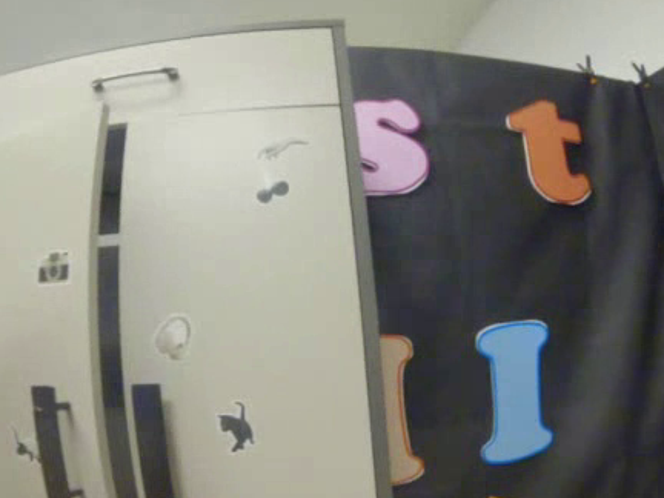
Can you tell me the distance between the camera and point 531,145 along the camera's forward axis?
99.2 centimetres

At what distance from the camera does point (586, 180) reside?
3.232 ft

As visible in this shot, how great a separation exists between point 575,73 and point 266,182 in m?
0.990

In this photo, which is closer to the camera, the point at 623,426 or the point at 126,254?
the point at 126,254

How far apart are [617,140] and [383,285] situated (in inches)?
28.55

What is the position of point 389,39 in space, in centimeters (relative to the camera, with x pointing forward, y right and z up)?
(237.6, 29.3, 126.1)

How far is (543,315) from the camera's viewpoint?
0.890 metres

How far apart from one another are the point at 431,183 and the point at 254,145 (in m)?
0.468

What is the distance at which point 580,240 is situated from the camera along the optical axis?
37.36 inches

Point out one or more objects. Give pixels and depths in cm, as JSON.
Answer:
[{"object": "cabinet", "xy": [246, 358], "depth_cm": 49.1}]

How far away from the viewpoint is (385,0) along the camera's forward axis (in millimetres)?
2083

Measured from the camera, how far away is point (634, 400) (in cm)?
85.0

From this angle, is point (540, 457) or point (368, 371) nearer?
point (368, 371)

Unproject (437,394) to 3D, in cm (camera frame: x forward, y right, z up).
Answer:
(83.0, 18.9, -29.2)

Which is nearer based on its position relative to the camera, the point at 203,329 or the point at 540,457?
the point at 203,329

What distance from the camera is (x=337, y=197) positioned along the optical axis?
54.5 cm

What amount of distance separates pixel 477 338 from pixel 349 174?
48.5 cm

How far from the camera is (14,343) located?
43.3cm
